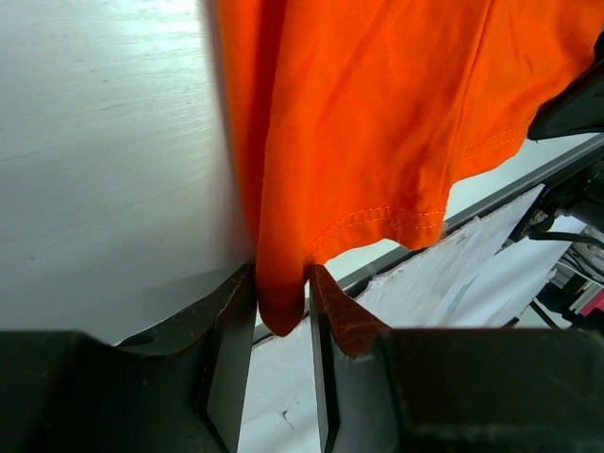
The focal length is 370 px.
**Question:** i need the depth for the surface at [164, 236]
**Answer:** The depth is 11.5 centimetres.

**Question:** Where along the depth axis is the surface at [383, 50], counting from the camera?
**Answer:** 11.6 centimetres or so.

**Question:** What's the distance to the surface at [32, 272] from the camera position?
**Answer:** It's about 9.6 centimetres away.

**Question:** What distance separates the surface at [156, 224] from the camera?
**Answer:** The camera is 11.0 centimetres from the surface at [156, 224].

